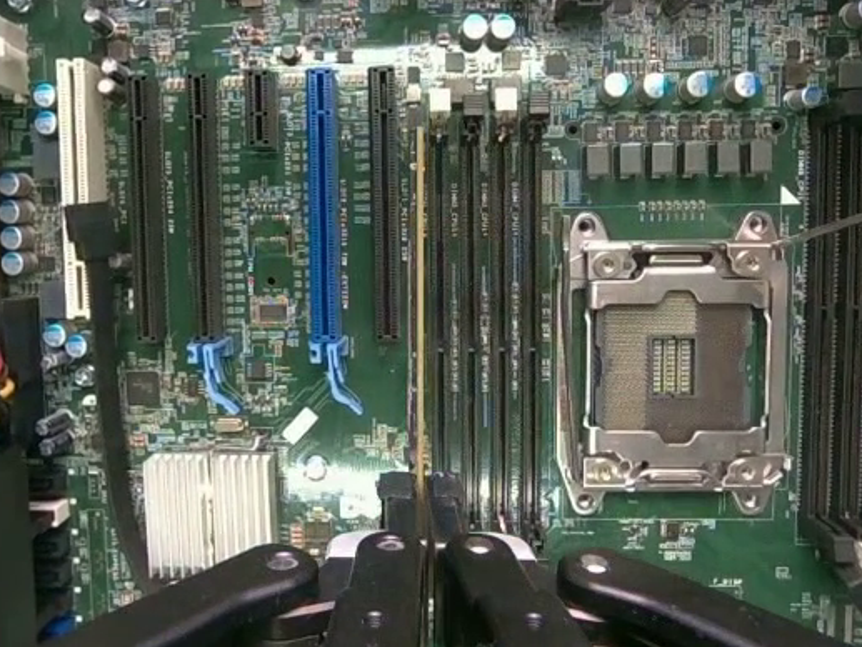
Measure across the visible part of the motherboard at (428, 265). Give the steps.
Actual span: about 27.0 cm
Endpoints: (12, 258), (809, 272)
Apparent span = sqrt((809 - 12)^2 + (272 - 258)^2) = 797 px
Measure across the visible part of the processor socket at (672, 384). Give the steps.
Actual span: about 8.3 cm
Endpoints: (671, 243), (673, 491)
Apparent span = sqrt((673 - 671)^2 + (491 - 243)^2) = 248 px
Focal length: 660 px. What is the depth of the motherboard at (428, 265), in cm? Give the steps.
Distance = focal length * actual span / apparent span = 660 * 27.0 / 797 = 22.4 cm
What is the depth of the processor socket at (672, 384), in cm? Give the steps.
Distance = focal length * actual span / apparent span = 660 * 8.3 / 248 = 22.1 cm
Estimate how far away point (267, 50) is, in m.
0.223
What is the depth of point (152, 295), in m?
0.222
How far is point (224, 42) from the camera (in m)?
0.224
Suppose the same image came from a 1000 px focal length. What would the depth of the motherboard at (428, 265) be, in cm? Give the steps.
Distance = focal length * actual span / apparent span = 1000 * 27.0 / 797 = 33.9 cm
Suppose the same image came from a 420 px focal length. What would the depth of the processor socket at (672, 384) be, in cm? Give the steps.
Distance = focal length * actual span / apparent span = 420 * 8.3 / 248 = 14.1 cm
